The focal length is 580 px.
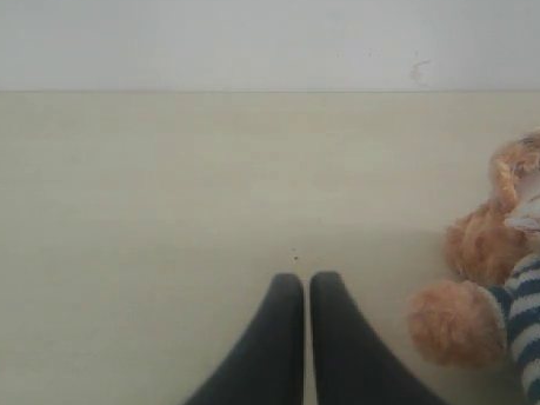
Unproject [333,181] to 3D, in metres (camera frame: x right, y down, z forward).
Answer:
(0.057, -0.018, 0.516)

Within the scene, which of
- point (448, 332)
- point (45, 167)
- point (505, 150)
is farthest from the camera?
point (45, 167)

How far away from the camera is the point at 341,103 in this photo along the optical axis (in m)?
0.653

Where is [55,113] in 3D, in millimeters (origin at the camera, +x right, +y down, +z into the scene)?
(-231, -97, 642)

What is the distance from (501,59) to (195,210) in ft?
1.321

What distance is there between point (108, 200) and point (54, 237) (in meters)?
0.056

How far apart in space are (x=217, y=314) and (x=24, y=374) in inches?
4.52

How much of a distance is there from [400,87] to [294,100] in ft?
0.424

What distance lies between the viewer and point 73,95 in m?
0.683

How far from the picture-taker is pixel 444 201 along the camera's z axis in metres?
0.485

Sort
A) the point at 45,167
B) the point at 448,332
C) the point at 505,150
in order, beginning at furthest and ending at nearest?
the point at 45,167, the point at 505,150, the point at 448,332

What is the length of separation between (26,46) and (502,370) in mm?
586

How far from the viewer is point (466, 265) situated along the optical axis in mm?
389

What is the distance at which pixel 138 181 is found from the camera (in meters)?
0.525

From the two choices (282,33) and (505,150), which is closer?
(505,150)

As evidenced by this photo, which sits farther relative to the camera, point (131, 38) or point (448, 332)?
point (131, 38)

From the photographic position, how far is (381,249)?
436mm

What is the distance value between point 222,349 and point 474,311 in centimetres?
15.2

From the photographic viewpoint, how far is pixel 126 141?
0.588 metres

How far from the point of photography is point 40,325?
385 millimetres

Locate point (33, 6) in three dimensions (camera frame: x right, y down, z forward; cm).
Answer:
(-25.3, -21.1, 63.0)

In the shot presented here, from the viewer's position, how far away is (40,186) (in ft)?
1.711

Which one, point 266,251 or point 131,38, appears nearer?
point 266,251
